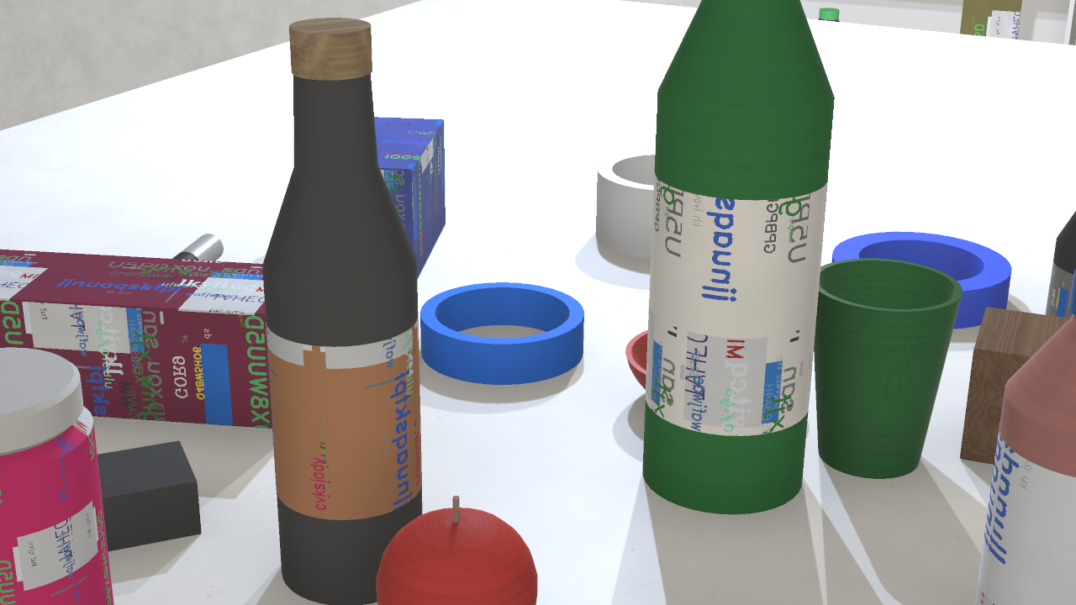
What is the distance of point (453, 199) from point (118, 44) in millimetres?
2706

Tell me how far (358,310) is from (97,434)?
0.25 meters

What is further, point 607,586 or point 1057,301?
point 1057,301

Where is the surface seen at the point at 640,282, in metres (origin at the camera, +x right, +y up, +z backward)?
(0.065, 0.013, -0.955)

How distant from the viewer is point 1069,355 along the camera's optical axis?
525 millimetres

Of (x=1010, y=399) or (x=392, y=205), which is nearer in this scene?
(x=1010, y=399)

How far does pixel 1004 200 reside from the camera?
1122mm

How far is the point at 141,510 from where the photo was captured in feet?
2.12

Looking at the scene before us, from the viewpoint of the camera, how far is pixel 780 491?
0.69 m

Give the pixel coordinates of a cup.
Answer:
[879, 361]

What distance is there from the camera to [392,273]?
22.37 inches

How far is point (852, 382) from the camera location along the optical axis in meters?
0.69

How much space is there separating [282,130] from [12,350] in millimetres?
759

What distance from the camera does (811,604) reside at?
0.61 metres

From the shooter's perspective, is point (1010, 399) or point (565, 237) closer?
point (1010, 399)

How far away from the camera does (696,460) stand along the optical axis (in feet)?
2.22

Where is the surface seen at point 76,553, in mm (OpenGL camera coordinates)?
(-163, -89, -529)

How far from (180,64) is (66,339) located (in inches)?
114.75
